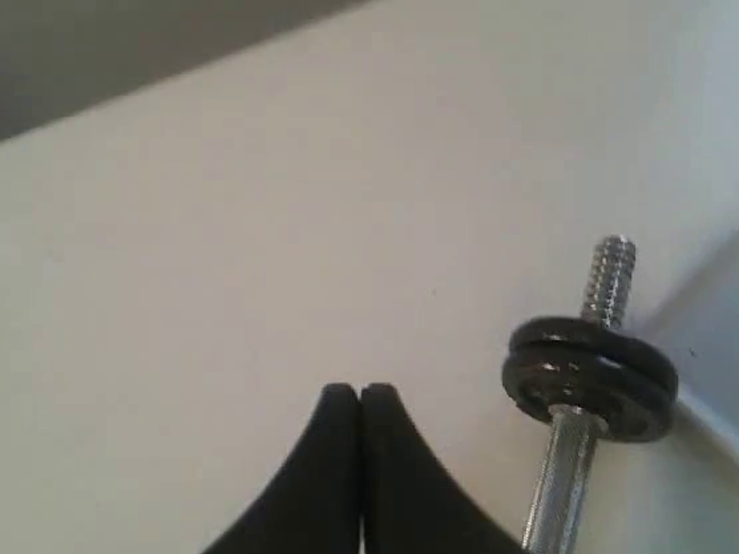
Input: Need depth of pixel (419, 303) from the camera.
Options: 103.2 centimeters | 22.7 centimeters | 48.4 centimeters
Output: 48.4 centimeters
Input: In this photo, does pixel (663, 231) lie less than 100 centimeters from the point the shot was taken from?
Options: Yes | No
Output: Yes
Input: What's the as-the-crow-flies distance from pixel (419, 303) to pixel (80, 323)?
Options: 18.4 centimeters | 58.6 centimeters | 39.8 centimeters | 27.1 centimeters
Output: 27.1 centimeters
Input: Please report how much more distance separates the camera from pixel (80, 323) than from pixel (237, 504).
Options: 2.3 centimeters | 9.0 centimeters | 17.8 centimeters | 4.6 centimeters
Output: 9.0 centimeters
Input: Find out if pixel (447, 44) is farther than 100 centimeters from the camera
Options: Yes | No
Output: No
